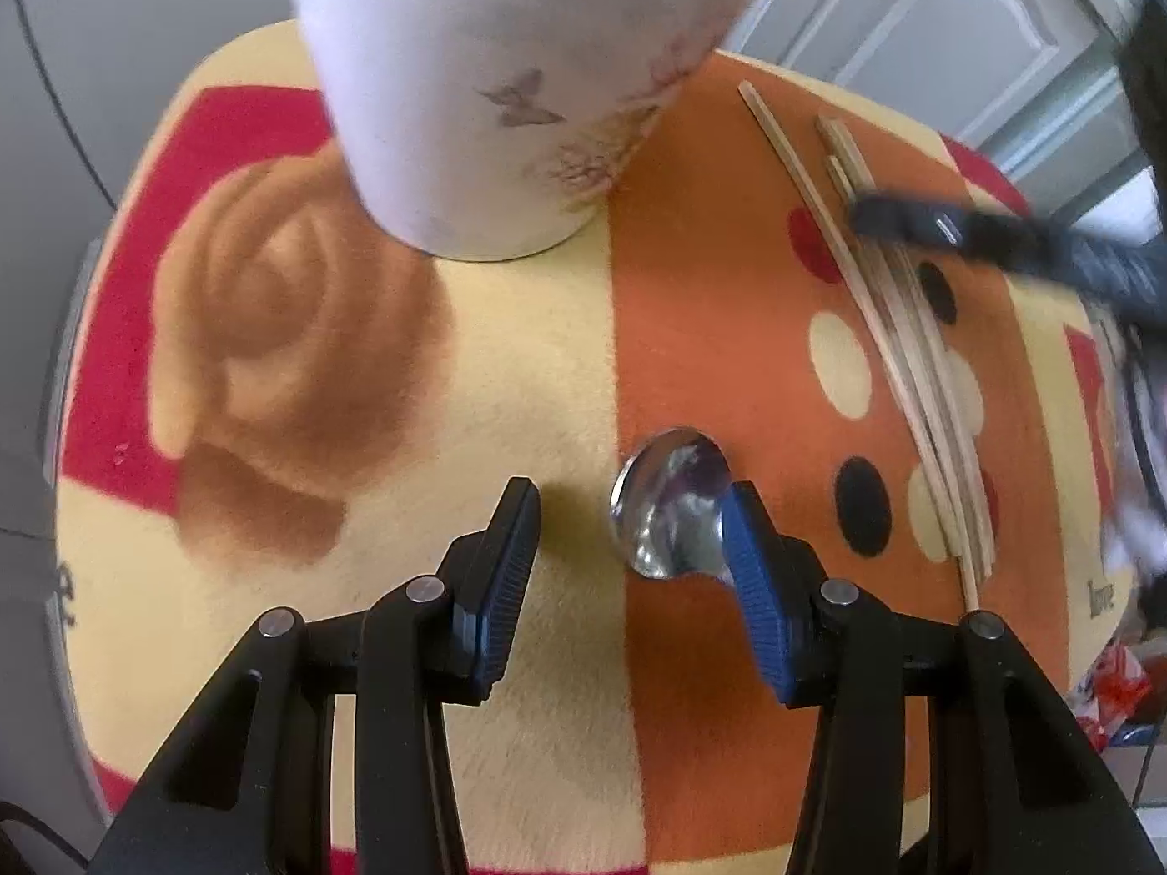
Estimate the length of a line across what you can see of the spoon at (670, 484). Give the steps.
Real span: about 4.1 cm
Edge pixels: (670, 429), (671, 579)
Span in the image = sqrt((671 - 670)^2 + (579 - 429)^2) = 150 px
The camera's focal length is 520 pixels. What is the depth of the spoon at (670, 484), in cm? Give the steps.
Distance = focal length * real span / span in the image = 520 * 4.1 / 150 = 14.2 cm
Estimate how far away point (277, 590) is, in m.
0.098
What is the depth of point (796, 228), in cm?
20.0
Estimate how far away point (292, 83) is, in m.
0.151
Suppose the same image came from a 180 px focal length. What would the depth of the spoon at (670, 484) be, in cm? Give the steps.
Distance = focal length * real span / span in the image = 180 * 4.1 / 150 = 4.9 cm
